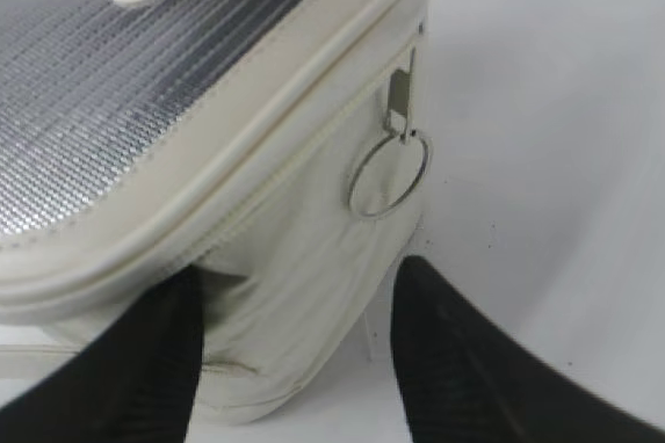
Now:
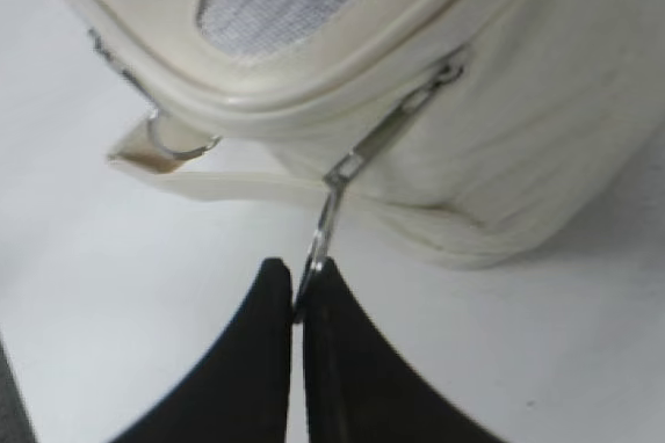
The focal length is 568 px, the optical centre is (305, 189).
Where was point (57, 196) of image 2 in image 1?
out of view
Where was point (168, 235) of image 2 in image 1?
out of view
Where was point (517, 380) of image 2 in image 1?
out of view
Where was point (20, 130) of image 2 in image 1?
out of view
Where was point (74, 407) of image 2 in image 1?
out of view
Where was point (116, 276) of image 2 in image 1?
out of view
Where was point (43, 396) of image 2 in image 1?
out of view
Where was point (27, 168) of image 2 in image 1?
out of view
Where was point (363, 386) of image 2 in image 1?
on the gripper
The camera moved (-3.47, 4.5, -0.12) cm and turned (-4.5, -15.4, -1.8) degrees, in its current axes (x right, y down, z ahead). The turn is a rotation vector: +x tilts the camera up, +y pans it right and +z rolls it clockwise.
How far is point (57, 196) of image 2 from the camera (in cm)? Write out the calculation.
In image 1: out of view, so can't triangulate
Depth by eye ≈ 29.2 cm
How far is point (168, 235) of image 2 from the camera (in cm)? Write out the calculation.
In image 1: out of view, so can't triangulate
Depth by eye ≈ 25.1 cm
